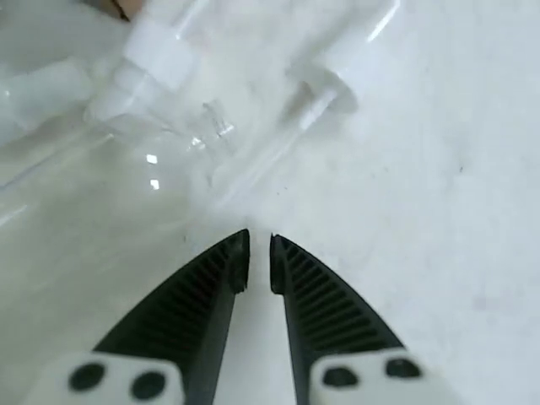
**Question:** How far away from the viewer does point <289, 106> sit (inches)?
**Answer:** 6.2 inches

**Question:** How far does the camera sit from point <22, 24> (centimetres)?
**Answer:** 16.4 centimetres

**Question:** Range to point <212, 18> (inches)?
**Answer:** 6.4 inches

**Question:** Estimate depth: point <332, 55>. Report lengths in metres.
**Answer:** 0.142 metres

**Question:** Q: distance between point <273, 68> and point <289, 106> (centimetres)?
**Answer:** 1.8 centimetres

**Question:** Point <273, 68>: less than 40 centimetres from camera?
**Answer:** Yes

